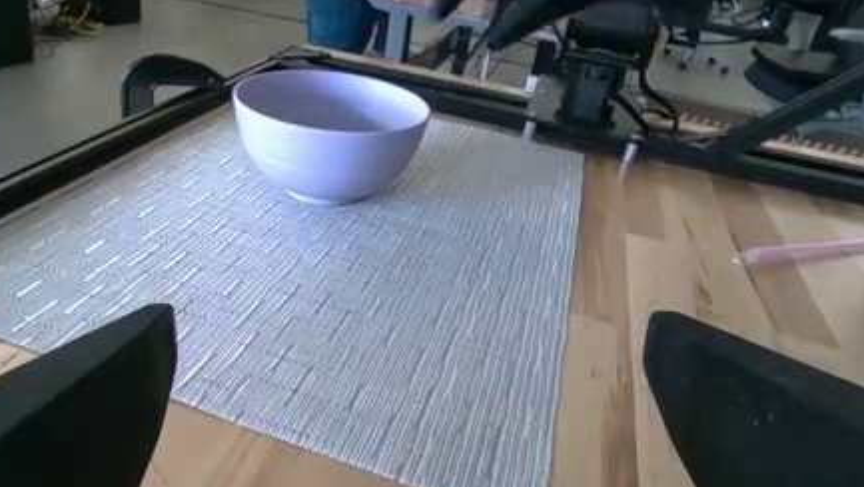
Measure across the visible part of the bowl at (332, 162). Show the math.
True size ≈ 12.5 cm
Edges: (242, 137), (420, 137)
Size in pixels = 420 − 242 = 178 px
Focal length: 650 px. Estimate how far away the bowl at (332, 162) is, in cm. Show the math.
Depth = focal length × true size / size in pixels = 650 × 12.5 / 178 = 45.6 cm
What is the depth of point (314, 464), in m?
0.28
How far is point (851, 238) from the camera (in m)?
0.57
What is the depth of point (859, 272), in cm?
51.4
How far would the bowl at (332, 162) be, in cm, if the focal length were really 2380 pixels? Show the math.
Depth = focal length × true size / size in pixels = 2380 × 12.5 / 178 = 167.1 cm
